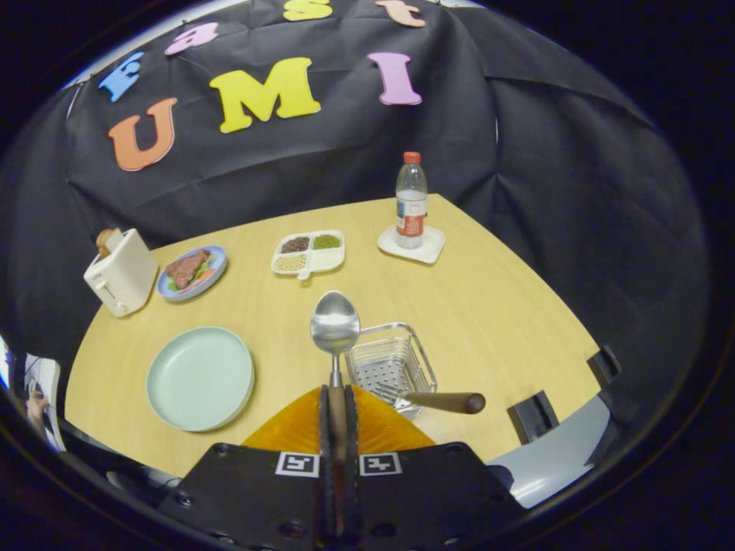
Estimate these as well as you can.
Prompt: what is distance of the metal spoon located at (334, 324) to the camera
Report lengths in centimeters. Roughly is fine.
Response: Somewhere near 17 cm.

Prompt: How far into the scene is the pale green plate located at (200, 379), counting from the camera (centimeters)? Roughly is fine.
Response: About 27 cm.

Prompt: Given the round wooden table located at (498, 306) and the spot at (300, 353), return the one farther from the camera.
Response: The round wooden table located at (498, 306) sits farther back.

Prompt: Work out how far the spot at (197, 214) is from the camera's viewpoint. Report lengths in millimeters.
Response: Around 745 mm.

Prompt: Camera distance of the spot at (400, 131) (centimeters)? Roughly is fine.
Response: Roughly 75 cm from the viewpoint.

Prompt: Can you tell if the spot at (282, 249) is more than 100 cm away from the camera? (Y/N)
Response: N.

